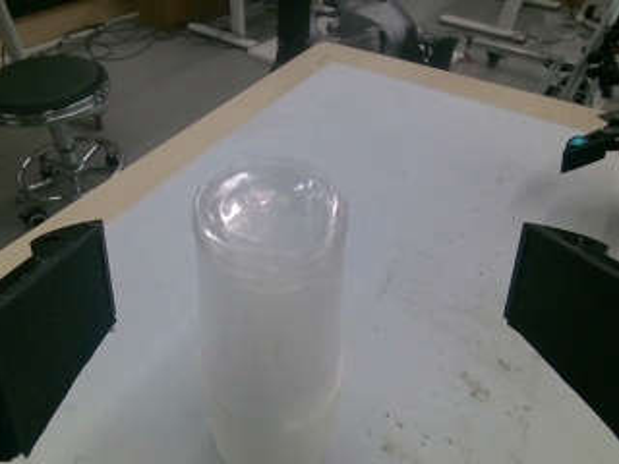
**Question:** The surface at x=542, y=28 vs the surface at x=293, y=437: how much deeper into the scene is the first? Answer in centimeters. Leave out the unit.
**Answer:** 219.3

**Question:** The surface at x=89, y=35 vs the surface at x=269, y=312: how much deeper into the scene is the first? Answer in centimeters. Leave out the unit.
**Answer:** 207.8

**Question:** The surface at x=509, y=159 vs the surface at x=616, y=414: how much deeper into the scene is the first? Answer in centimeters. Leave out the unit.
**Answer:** 41.6

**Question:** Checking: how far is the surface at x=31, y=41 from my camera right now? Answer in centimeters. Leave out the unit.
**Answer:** 204.6

